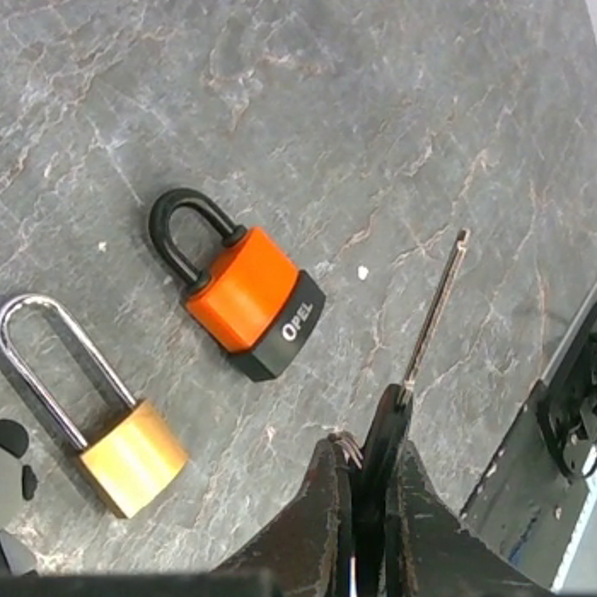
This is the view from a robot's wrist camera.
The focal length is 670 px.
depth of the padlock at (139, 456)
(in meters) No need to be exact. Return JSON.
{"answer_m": 0.21}
